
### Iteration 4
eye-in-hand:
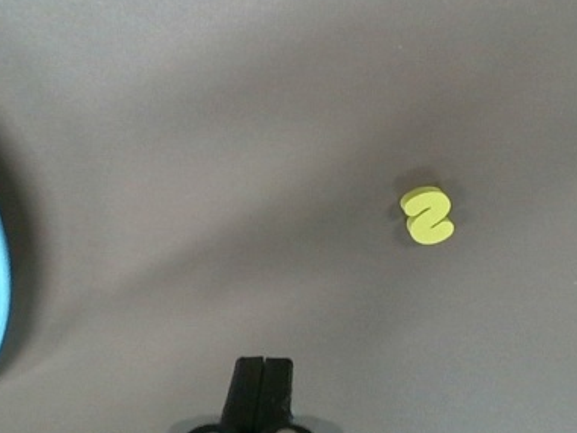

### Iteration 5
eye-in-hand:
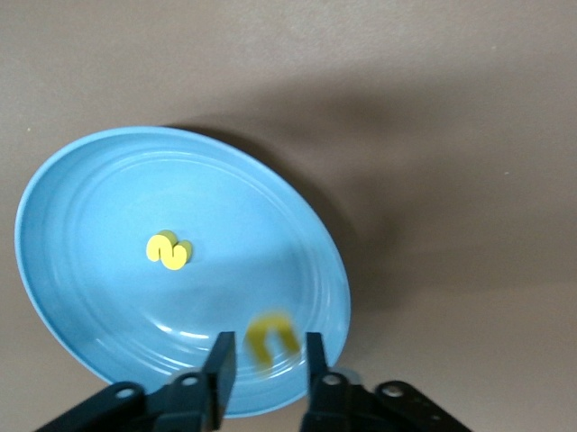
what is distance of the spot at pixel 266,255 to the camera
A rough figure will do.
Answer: about 20 cm
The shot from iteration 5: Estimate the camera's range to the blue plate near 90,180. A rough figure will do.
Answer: about 19 cm
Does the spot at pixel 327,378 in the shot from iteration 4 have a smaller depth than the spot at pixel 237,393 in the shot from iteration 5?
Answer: nope
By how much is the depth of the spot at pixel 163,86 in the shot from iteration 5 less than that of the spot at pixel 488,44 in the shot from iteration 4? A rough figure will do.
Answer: 6 cm
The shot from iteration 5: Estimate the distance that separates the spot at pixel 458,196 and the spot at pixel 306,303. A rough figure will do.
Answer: about 10 cm
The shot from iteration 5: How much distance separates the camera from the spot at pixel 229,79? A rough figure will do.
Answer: about 17 cm
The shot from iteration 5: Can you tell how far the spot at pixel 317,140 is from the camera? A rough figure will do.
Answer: about 18 cm
